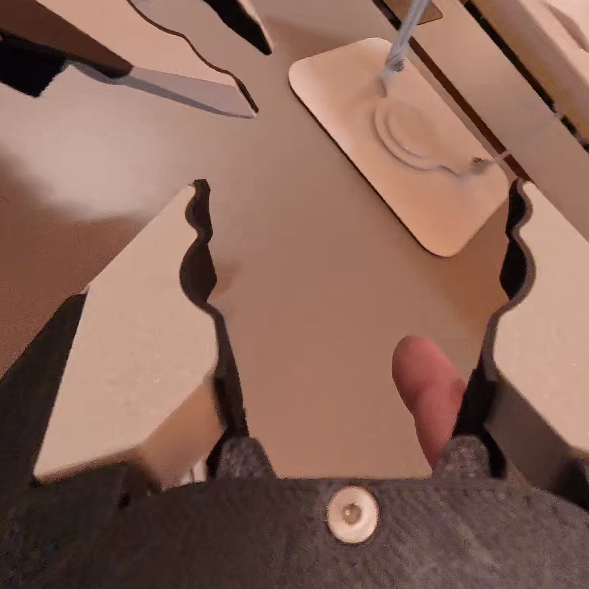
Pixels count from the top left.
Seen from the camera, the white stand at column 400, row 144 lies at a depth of 37.2 cm.
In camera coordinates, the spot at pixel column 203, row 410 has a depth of 7.5 cm.
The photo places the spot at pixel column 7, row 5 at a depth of 12.3 cm.
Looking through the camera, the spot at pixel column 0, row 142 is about 26.6 cm away.
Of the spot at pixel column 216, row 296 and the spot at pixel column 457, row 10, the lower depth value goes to the spot at pixel column 216, row 296.
